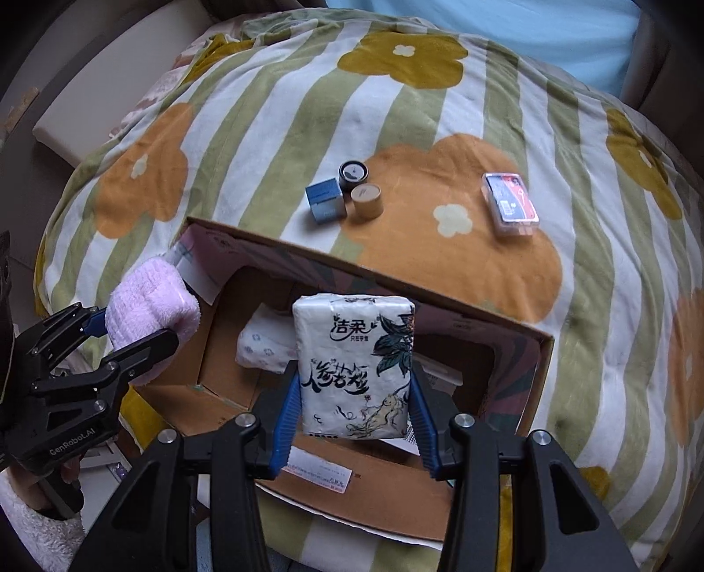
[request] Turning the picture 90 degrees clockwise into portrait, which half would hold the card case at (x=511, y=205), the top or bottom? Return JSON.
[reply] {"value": "bottom"}
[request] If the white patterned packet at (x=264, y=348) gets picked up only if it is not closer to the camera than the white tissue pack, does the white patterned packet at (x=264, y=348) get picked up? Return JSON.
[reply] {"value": "yes"}
